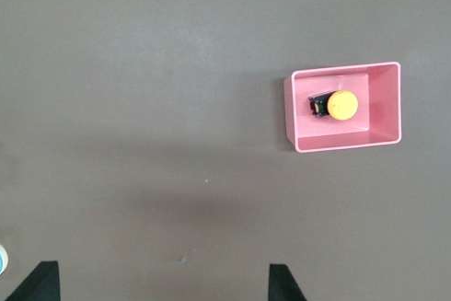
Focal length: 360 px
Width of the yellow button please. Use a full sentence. Width-wise, the yellow button comes in at 0.038 meters.
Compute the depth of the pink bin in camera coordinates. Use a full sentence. Measured from the camera, the pink bin is 0.514 meters away.
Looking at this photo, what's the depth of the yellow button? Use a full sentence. From where the picture was taken, the yellow button is about 0.458 meters away.
